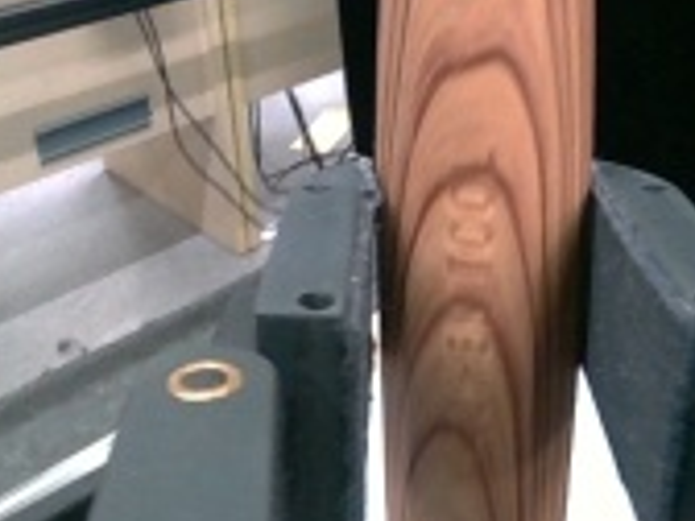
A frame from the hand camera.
Tell me the distance from the viewpoint to the wooden-handled utensil seen at [481, 204]. I need it in meters. No need to be exact. Leave out the unit.

0.1

Need the farther of point [659, 2] and point [279, 150] from the camera.

point [279, 150]

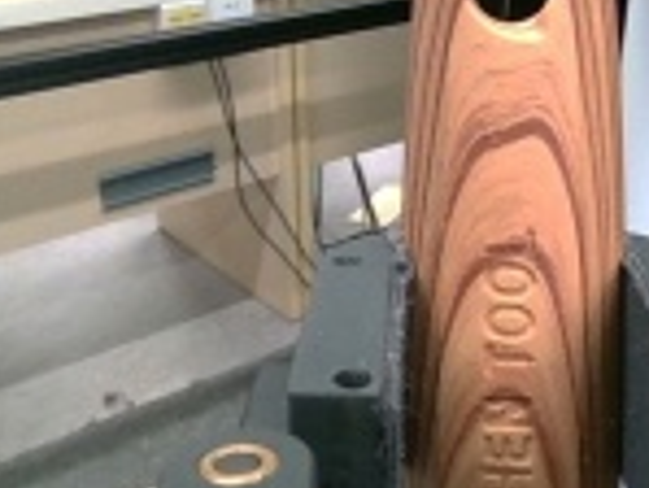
Tell me the distance from the viewpoint to the handle seen at [511, 67]. I need it in meters. No need to be exact. Leave out the unit.

0.1

Need the farther of point [102, 115] and point [472, 41] from the camera.

point [102, 115]

